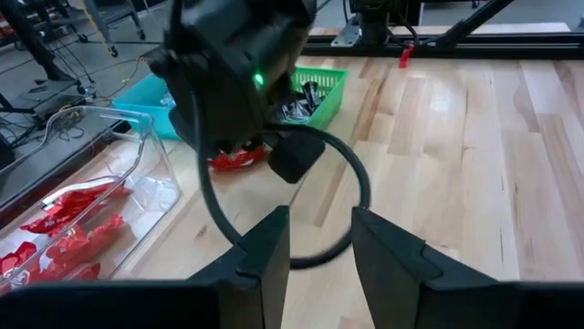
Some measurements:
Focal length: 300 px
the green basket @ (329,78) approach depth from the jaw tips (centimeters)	39
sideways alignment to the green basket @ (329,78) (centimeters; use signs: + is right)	+4
